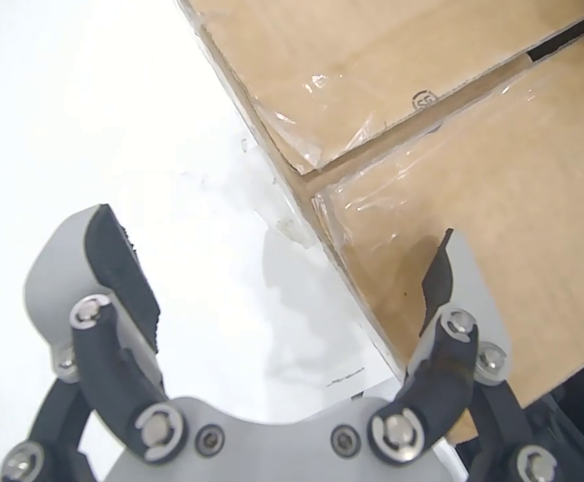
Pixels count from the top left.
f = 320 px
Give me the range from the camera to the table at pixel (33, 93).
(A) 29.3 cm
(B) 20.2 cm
A
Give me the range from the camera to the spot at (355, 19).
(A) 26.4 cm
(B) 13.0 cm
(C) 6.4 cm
B
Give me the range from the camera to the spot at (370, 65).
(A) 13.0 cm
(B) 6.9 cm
A
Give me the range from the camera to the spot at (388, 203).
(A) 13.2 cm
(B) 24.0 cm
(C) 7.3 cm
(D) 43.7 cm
A
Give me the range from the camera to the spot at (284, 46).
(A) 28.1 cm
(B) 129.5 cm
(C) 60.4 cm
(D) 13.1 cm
D
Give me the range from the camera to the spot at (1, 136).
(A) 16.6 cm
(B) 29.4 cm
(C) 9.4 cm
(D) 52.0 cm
B
